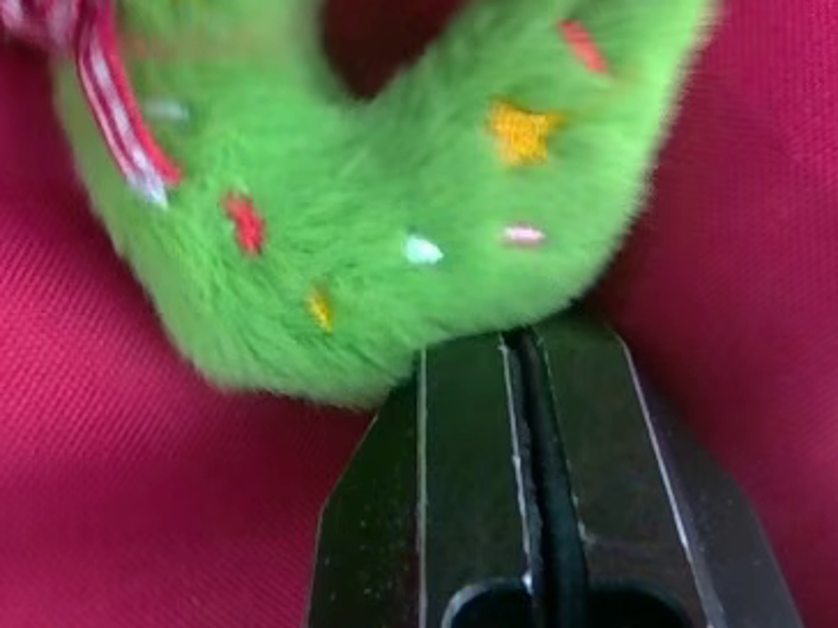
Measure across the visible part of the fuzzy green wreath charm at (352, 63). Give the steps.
Actual size ≈ 5.5 cm
Edges: (58, 63), (689, 63)
Size in pixels = 689 − 58 = 631 px
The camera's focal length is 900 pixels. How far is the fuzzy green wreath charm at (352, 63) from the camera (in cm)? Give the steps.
Distance from the camera = focal length × actual size ÷ size in pixels = 900 × 5.5 ÷ 631 = 7.8 cm
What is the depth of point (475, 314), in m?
0.08
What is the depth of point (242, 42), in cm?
7.6
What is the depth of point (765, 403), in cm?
7.7
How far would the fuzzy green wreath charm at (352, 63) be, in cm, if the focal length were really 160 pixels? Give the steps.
Distance from the camera = focal length × actual size ÷ size in pixels = 160 × 5.5 ÷ 631 = 1.4 cm
